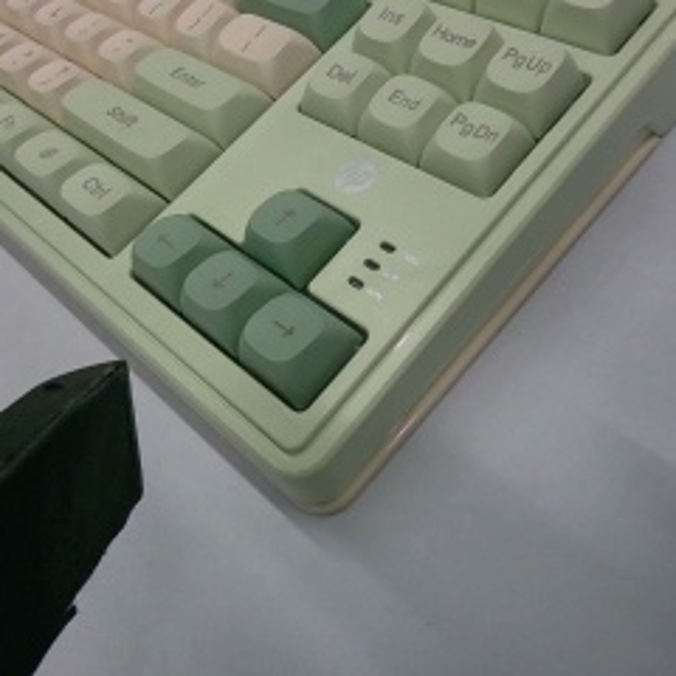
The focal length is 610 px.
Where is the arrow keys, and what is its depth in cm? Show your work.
Position in the image: (252, 288)
Edge pixels: (201, 328), (252, 264)
Apparent size = √((252 - 201)² + (328 - 264)²) = 82 px
Actual size ≈ 1.6 cm
Depth = focal length · actual size / apparent size = 610 · 1.6 / 82 = 11.9 cm
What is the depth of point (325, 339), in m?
0.113
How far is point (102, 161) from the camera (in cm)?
15.1
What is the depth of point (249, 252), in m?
0.133
